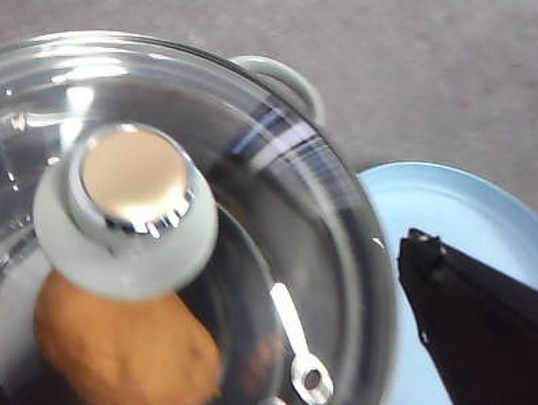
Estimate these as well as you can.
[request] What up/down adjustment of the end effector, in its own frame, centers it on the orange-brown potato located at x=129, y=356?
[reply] Down by 0.121 m
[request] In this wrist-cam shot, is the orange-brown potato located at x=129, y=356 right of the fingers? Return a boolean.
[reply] False
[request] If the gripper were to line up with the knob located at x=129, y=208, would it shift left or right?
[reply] Left
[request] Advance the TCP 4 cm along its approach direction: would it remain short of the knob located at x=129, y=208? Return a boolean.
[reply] True
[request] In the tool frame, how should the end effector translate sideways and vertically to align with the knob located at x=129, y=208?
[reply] Left by 0.023 m; down by 0.032 m
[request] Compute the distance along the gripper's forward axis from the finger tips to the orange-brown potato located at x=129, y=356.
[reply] 0.109 m
